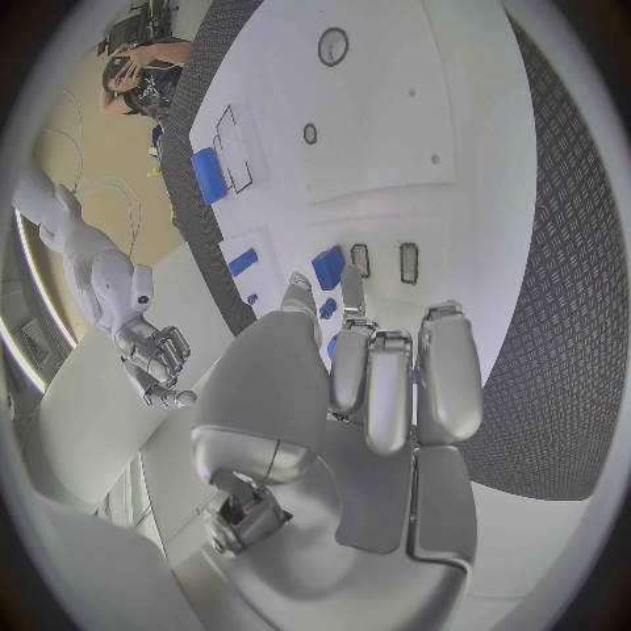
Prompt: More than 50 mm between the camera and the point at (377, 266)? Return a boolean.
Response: True

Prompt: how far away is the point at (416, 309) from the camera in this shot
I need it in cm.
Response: I'd estimate 12 cm.

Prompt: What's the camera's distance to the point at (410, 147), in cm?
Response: 7 cm.

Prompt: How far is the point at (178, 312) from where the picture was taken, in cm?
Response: Roughly 115 cm from the viewpoint.

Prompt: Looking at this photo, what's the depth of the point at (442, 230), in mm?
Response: 84 mm from the camera.

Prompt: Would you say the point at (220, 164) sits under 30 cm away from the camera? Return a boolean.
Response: True

